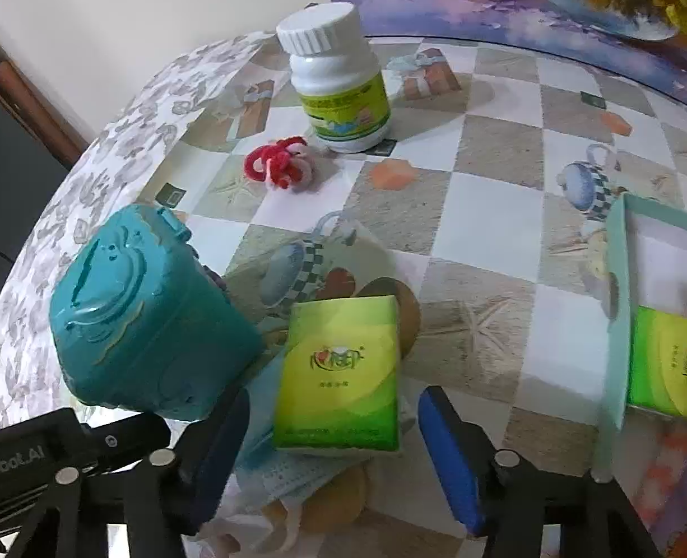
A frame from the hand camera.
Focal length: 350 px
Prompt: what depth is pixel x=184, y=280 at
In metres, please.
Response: 0.116 metres.

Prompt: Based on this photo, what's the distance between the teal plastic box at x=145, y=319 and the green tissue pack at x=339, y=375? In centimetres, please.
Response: 7.4 centimetres.

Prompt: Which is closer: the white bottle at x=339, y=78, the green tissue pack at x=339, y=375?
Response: The green tissue pack.

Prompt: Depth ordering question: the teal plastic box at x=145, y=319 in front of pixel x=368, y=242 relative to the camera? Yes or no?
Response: Yes.

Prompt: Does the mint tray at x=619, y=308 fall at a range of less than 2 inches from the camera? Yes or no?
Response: No.

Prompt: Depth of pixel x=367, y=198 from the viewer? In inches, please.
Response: 8.6 inches.

